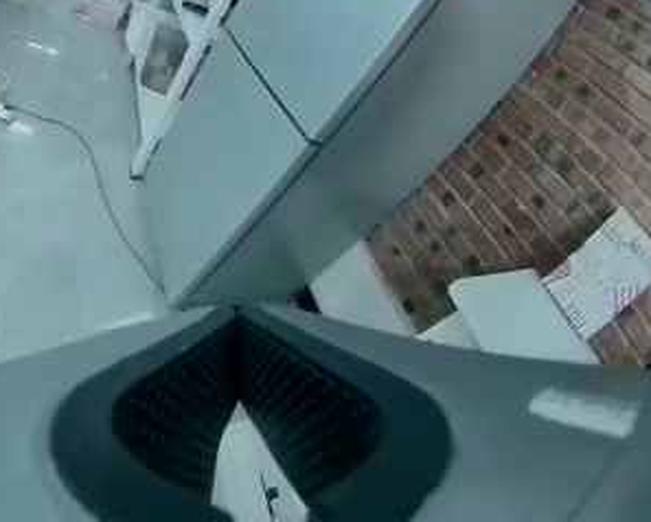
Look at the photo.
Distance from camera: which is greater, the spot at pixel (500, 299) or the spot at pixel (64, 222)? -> The spot at pixel (64, 222)
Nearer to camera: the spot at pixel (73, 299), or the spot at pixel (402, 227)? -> The spot at pixel (73, 299)
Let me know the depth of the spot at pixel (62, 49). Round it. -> 1.08 m
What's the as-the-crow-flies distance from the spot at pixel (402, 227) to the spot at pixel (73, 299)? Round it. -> 1.01 m
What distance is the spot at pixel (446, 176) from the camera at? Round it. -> 1.03 m
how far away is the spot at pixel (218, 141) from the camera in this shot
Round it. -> 0.76 m
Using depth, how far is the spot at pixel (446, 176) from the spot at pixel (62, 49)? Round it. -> 1.87 m
